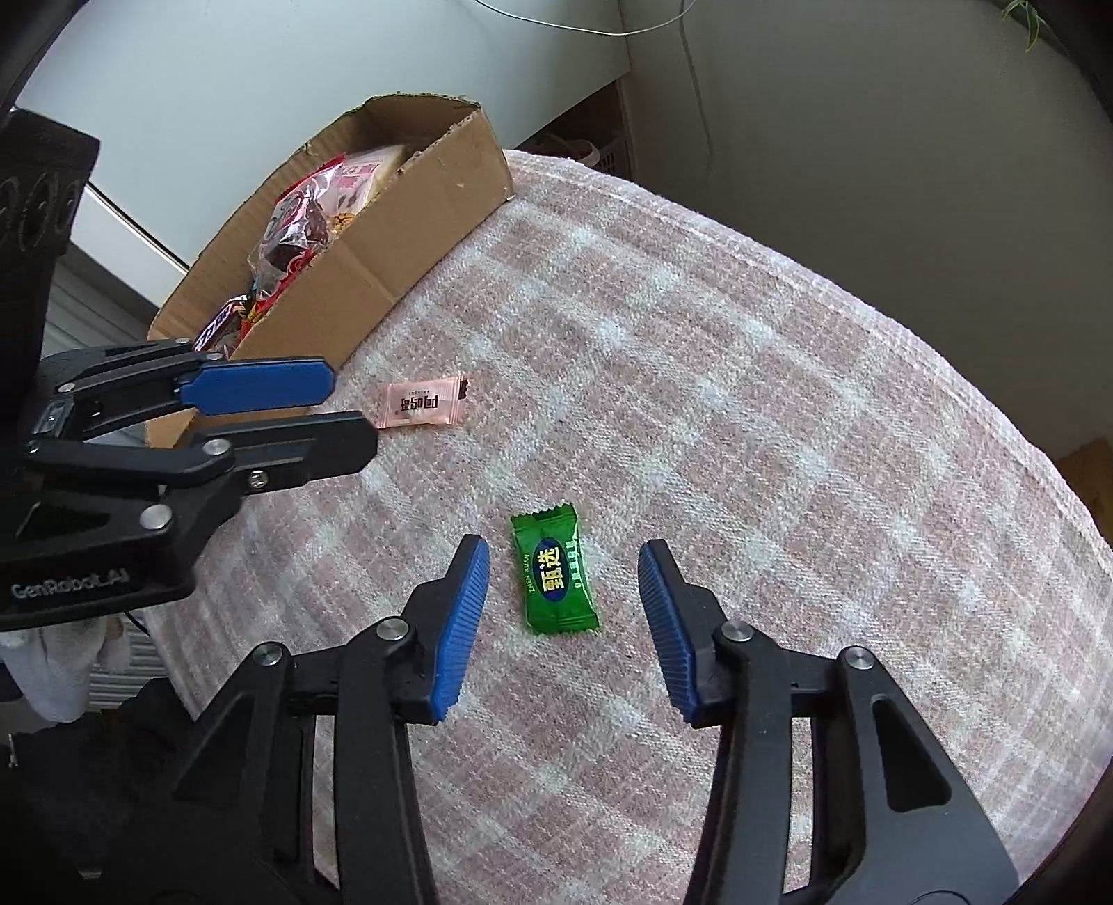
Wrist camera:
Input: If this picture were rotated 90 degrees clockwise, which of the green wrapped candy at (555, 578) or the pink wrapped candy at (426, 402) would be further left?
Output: the green wrapped candy
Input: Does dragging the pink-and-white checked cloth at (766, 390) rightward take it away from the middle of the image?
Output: yes
